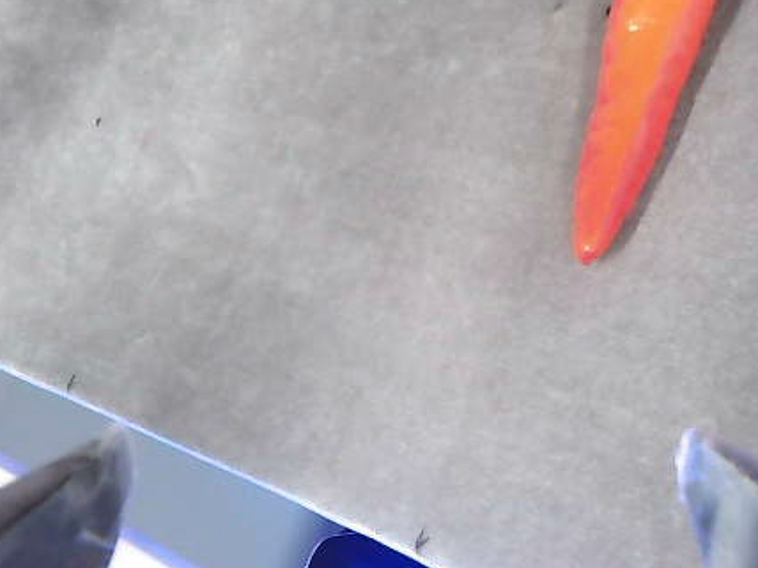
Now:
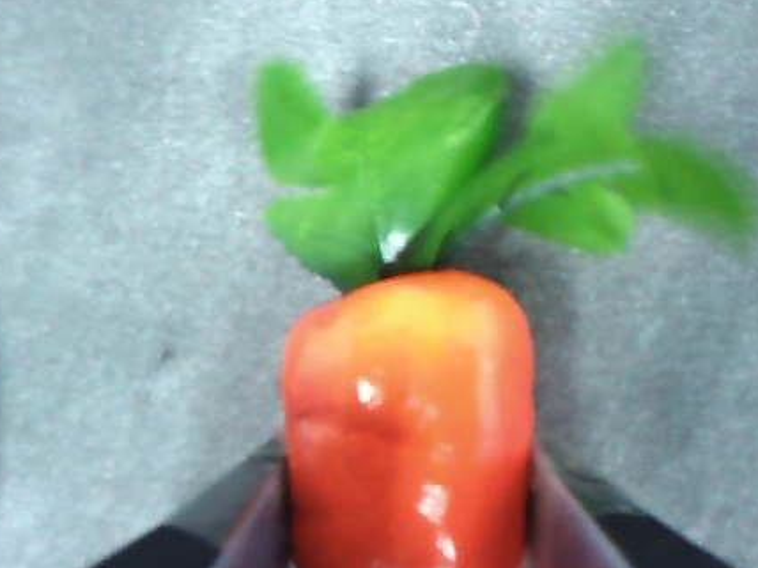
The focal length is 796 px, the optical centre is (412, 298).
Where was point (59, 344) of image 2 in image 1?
[513, 6]
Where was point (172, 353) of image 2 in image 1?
[560, 5]
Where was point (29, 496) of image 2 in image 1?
[499, 62]
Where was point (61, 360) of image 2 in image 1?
[514, 12]
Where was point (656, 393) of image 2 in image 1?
out of view
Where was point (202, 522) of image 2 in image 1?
on the gripper
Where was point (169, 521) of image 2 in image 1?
on the gripper
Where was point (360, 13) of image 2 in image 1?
out of view
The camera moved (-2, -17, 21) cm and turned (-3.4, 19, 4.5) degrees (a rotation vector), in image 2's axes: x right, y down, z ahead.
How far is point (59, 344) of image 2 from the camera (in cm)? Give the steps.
Match in image 1: (513, 6)
Lens distortion: small
Corrected for the turn = (513, 6) rotated by (3.4, -19, -4.5) degrees = (219, -52)
Parallax in y = -52 - 344 = -396 px
Pixels from centre = -52 - 298 = -350 px
Depth = (focal length · move down - pixels from centre · move ahead) / parallax = (796 · (-17) - (-350) · 21) / (-396) = (-13532 - (-7350)) / (-396) = -6182 / (-396) = 15.6 cm
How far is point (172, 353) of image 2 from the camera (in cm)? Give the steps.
Match in image 1: (560, 5)
Lens distortion: small
Corrected for the turn = (560, 5) rotated by (3.4, -19, -4.5) degrees = (268, -50)
Parallax in y = -50 - 353 = -403 px
Pixels from centre = -50 - 298 = -348 px
Depth = (focal length · move down - pixels from centre · move ahead) / parallax = (796 · (-17) - (-348) · 21) / (-403) = (-13532 - (-7308)) / (-403) = -6224 / (-403) = 15.4 cm
